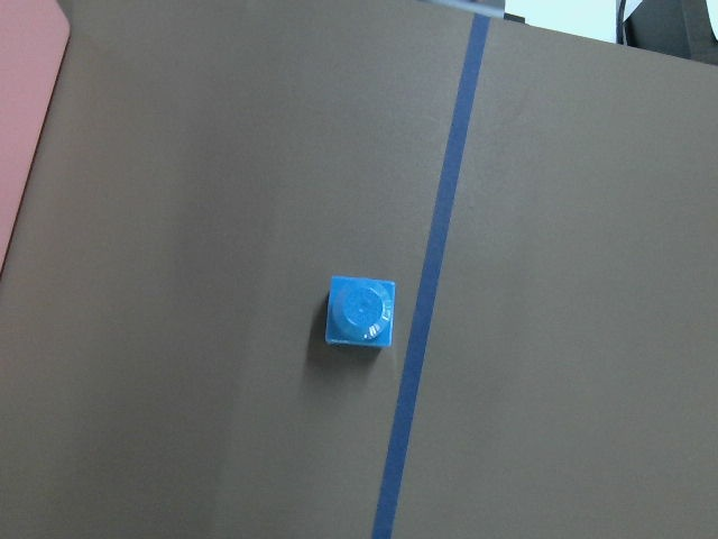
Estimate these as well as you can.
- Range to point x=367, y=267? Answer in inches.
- Looks like 11.4 inches.
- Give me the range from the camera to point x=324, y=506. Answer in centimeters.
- About 26.6 centimeters from the camera.
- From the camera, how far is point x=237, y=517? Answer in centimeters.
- Maybe 26.3 centimeters.
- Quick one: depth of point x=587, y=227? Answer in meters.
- 0.300 meters.
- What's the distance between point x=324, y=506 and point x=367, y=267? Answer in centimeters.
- Somewhere around 12.7 centimeters.
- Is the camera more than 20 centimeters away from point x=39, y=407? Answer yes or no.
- Yes
